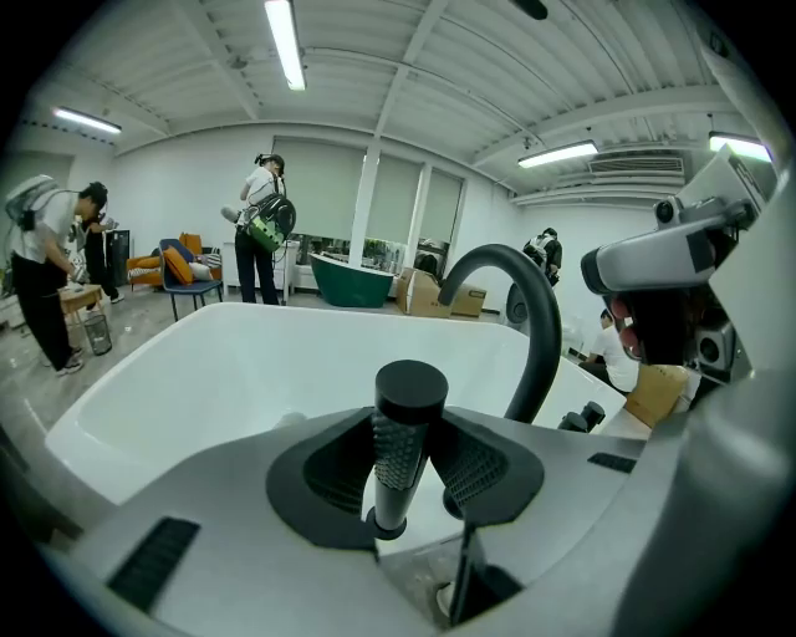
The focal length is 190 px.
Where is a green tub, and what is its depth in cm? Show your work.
Location: (346, 286)
Edge pixels: (314, 276), (387, 296)
Span in pixels = √((387 − 314)² + (296 − 276)²) = 76 px
True span ≈ 100.5 cm
Distance from the camera = focal length × true span ÷ span in pixels = 190 × 100.5 ÷ 76 = 251.2 cm
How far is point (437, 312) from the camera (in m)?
2.759
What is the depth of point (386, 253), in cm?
307.4
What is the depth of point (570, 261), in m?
2.434
